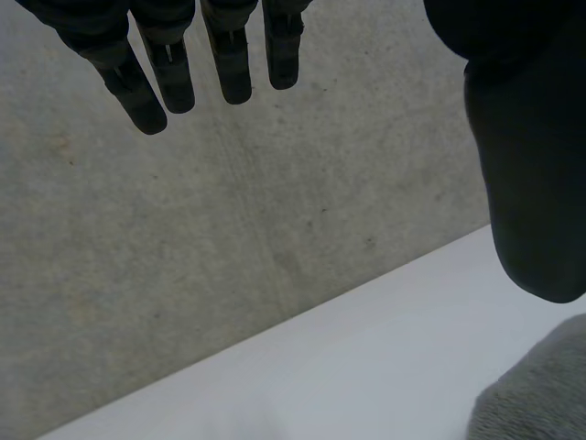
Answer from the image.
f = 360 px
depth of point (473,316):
17.6 inches
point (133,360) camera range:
22.6 inches
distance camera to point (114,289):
22.3 inches
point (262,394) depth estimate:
17.1 inches
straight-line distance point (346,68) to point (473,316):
20.7 inches
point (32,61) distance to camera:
21.2 inches
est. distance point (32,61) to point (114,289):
14.4 inches
